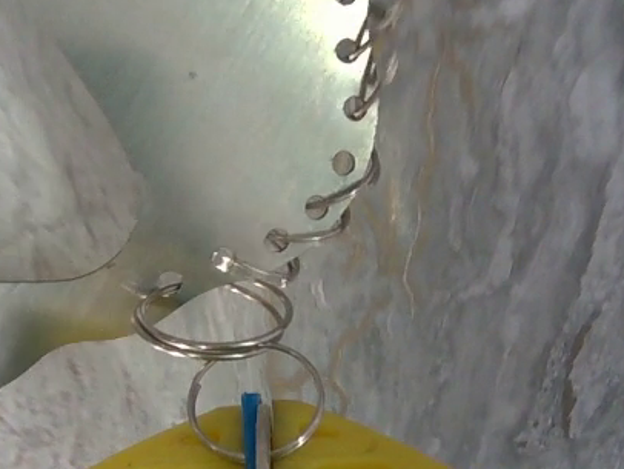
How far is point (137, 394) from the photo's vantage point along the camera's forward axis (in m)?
0.123

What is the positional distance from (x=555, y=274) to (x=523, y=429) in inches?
1.80

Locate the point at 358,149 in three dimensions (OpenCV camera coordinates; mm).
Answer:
(10, -18, 128)

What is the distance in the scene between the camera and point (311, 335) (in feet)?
0.447

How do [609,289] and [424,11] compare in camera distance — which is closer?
[424,11]

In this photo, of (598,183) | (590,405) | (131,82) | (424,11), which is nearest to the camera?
(131,82)

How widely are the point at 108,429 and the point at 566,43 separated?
0.436 ft

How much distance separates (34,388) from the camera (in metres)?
0.114

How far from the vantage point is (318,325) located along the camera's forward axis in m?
0.137

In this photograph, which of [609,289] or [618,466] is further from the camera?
[618,466]

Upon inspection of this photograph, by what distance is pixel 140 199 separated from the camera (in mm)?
112

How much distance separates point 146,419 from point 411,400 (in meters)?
0.066

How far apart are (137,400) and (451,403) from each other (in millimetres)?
81

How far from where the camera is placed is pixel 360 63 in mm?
122

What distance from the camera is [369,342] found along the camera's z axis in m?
0.144

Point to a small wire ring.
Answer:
(254, 412)

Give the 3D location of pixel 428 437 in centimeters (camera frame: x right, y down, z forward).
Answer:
(2.9, 5.2, 16.0)

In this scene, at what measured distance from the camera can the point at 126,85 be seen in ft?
0.343

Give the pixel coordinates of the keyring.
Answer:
[238, 348]
